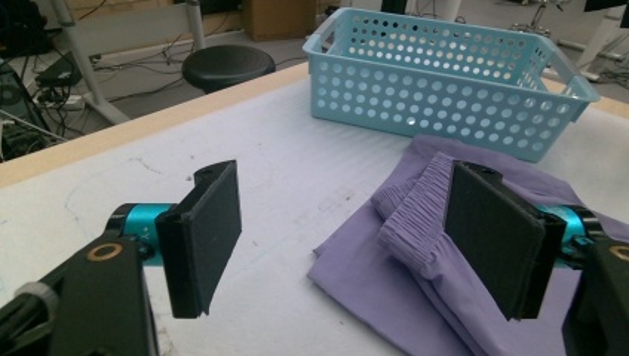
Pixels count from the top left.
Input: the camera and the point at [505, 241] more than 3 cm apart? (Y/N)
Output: Y.
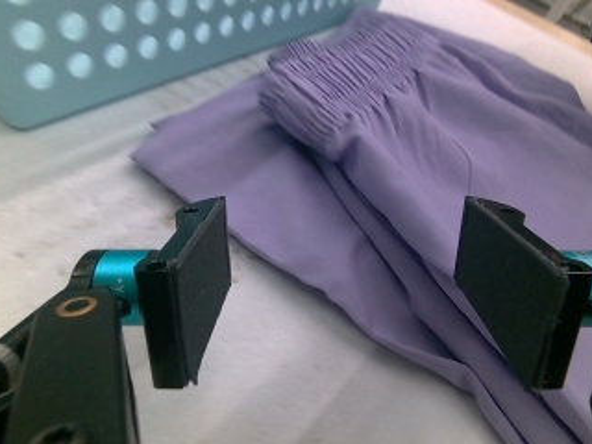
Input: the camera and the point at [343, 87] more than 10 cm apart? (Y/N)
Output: Y.
